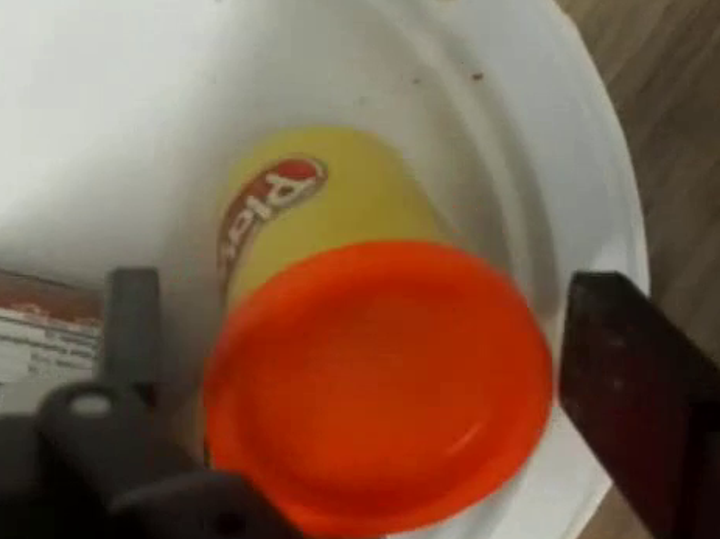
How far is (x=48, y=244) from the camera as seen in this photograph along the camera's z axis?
0.685 ft

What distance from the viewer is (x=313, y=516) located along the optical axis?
179mm

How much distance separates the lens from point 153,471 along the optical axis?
0.353ft

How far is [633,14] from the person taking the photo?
21.0 centimetres

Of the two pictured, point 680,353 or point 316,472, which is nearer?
point 680,353

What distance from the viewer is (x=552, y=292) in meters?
0.21

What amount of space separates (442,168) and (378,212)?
1.22 inches

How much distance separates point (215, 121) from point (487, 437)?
7.2 cm

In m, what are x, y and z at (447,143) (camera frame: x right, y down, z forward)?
(0.015, -0.022, 0.205)

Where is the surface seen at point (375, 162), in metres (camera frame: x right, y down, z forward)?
(0.002, -0.018, 0.196)

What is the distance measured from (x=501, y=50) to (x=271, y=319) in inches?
2.31

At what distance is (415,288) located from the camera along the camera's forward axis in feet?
0.55

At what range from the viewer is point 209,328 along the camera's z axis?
22.3 centimetres

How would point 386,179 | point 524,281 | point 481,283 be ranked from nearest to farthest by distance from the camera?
point 481,283, point 386,179, point 524,281

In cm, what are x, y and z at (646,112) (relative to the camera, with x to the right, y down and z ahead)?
(5.1, -2.9, 21.9)

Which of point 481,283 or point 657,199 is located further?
point 657,199

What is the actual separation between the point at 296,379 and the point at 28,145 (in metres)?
0.07

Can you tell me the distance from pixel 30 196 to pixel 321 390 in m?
0.07

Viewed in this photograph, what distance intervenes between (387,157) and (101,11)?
5.5 cm

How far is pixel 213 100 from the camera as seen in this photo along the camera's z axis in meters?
0.20

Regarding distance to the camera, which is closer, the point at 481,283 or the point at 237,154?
the point at 481,283

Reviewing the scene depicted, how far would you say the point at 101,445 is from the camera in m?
0.11

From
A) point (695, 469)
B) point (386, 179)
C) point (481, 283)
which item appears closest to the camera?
point (695, 469)
